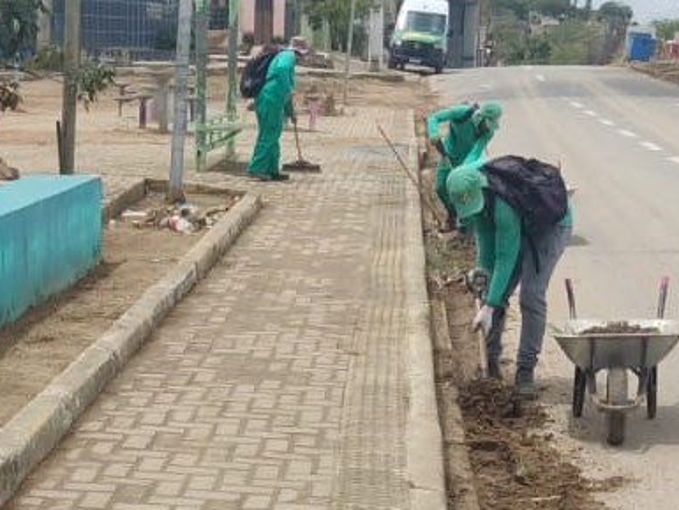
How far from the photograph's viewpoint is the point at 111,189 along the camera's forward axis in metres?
12.9

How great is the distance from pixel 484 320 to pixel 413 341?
68 cm

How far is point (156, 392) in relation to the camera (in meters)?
6.22

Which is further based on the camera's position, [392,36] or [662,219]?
[392,36]

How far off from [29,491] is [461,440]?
6.71 feet

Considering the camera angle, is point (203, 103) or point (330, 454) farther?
point (203, 103)

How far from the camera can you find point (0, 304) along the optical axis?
23.3ft

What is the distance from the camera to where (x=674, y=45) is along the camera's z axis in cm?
6196

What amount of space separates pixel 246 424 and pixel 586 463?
5.04 feet

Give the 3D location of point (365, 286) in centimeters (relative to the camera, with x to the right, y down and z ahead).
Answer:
(18, 22, 905)

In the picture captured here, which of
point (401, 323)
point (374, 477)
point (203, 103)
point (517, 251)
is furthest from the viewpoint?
point (203, 103)

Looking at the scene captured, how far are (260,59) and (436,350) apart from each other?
7605mm

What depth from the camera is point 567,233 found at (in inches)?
263

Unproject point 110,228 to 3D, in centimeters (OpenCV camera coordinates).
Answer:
(-203, -24, 1115)

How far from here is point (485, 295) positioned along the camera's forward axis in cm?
669

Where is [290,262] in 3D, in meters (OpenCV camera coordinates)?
(-0.39, 0.05, 9.94)

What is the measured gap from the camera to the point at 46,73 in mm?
11979

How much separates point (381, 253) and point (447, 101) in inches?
863

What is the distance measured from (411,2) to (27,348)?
127ft

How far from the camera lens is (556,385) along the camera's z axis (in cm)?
705

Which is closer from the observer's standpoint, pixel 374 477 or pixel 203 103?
pixel 374 477

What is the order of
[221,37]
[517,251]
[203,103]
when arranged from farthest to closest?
[221,37]
[203,103]
[517,251]

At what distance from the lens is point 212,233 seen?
1040 cm
